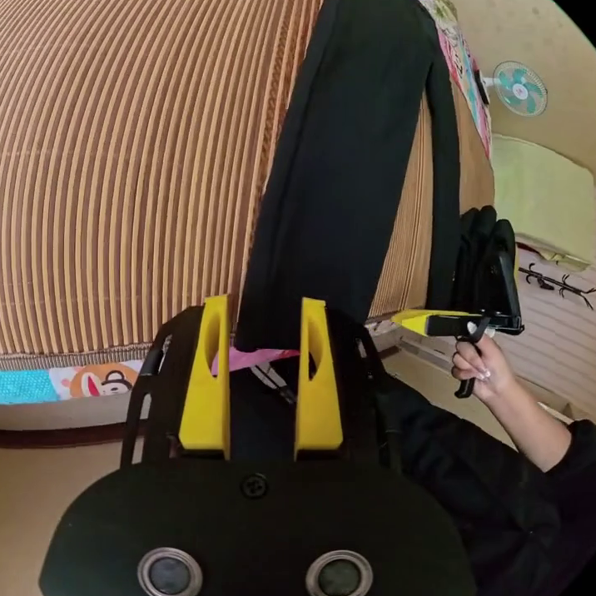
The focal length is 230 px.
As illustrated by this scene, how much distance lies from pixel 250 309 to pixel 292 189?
0.116 metres

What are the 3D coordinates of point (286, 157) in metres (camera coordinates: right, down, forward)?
(-0.007, -0.123, 0.186)

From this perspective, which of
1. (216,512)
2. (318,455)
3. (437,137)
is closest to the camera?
(216,512)

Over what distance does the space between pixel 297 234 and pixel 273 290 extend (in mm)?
59

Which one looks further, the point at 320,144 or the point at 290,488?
the point at 320,144

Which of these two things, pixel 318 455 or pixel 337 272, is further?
pixel 337 272

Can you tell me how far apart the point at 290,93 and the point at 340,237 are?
0.539 ft

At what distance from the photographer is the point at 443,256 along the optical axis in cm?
52.4

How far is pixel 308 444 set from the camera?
0.062m

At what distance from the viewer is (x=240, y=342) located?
0.689 feet

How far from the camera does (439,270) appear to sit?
0.534 m

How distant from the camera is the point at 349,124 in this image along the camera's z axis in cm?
21.6

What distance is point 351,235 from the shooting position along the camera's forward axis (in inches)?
10.37

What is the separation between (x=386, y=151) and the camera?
0.847ft

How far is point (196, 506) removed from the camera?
3.7 cm

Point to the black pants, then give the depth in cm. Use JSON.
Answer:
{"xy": [354, 146], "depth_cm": 22.8}

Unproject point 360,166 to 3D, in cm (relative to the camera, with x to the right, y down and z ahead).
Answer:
(7.5, -14.9, 24.2)

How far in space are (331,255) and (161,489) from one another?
24.5cm
